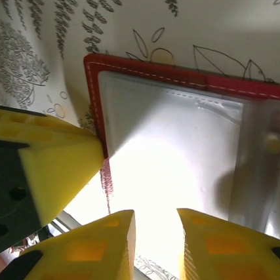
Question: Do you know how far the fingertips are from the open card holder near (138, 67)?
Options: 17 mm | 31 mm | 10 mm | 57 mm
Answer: 57 mm

